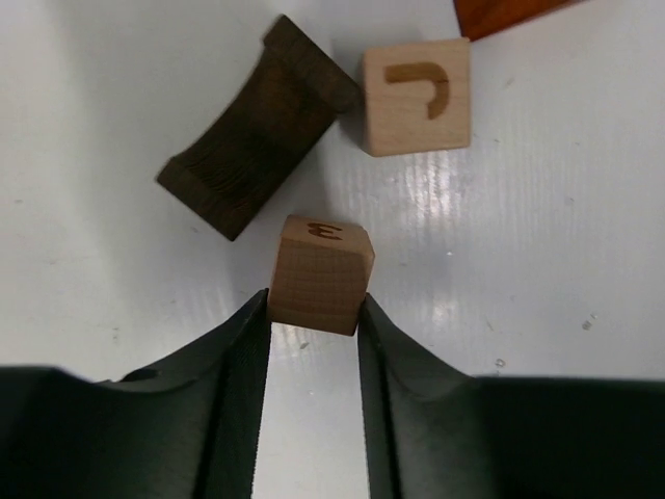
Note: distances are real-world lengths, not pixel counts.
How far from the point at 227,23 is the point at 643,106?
147 mm

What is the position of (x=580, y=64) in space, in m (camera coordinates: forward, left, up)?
(0.138, -0.086, 0.064)

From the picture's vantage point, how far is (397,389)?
0.213 feet

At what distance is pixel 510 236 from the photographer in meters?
0.16

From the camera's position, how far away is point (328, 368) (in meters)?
0.17

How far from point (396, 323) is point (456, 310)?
25 mm

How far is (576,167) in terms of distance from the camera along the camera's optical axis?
0.15m

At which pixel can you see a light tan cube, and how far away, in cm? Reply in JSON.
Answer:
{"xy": [321, 271], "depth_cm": 12.6}

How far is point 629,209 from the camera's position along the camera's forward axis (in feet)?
0.51

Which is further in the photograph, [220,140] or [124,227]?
[124,227]

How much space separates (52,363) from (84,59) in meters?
0.12

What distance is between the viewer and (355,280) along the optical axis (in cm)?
12.7

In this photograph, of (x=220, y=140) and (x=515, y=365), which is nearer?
(x=220, y=140)

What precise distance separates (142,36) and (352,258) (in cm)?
10.1

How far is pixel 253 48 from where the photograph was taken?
13.5 cm

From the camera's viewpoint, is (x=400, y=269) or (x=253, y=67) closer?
(x=253, y=67)

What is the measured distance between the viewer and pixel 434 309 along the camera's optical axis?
0.16 m

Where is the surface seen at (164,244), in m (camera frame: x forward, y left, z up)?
(0.154, 0.063, 0.003)
